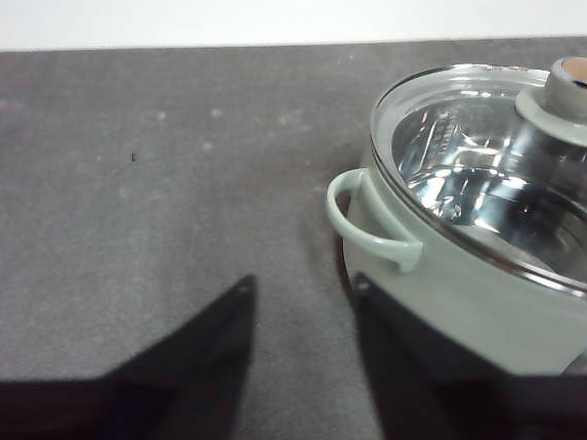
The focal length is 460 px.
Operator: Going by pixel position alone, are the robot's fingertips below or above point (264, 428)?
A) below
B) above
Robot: B
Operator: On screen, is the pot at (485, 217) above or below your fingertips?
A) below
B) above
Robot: B
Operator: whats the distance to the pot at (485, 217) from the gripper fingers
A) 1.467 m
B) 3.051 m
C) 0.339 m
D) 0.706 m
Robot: C
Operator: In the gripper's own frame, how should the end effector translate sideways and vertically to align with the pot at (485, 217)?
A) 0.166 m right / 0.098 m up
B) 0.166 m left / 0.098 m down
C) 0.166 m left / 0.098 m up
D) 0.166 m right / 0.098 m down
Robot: D
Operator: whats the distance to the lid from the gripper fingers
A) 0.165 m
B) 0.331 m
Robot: B
